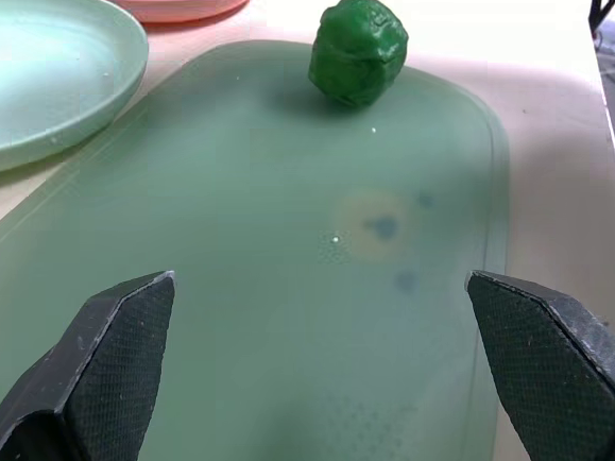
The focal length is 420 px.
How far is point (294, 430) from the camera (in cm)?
13.6
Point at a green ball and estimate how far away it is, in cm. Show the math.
Location: (359, 47)
Edge pixels: (315, 39), (403, 64)
Span in the image = √((403 − 315)² + (64 − 39)²) = 91 px
Real span ≈ 5.1 cm
Depth = focal length × real span / span in the image = 420 × 5.1 / 91 = 23.5 cm
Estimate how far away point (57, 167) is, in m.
0.210
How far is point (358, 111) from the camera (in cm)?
25.5
